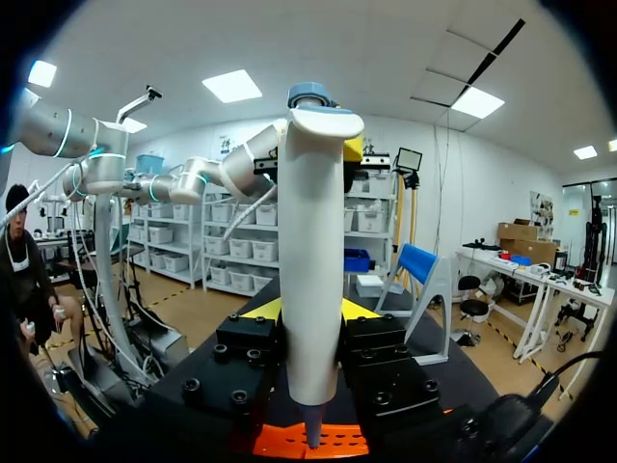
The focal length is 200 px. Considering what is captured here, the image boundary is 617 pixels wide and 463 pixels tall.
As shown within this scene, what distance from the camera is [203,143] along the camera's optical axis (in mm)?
2942

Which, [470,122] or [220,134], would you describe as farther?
[220,134]

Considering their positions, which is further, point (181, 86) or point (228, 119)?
point (228, 119)

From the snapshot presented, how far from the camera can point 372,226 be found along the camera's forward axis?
81.51 inches

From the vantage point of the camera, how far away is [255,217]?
2.396 meters

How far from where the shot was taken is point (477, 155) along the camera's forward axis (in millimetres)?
2354

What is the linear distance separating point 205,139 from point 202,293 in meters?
2.493

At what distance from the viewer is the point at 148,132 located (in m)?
2.740

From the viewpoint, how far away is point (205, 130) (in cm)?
293.5

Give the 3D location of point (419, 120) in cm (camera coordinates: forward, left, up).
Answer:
(243.4, -159.7, 155.9)

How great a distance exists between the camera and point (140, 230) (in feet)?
8.787

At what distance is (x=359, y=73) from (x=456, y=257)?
2.761 metres

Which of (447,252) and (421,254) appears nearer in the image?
(421,254)

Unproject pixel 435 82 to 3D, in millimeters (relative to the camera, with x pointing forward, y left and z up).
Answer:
(1500, -1334, 1547)

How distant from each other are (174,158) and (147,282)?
2.258 meters

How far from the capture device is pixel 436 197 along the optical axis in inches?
97.61

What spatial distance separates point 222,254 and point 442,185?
124.29 inches
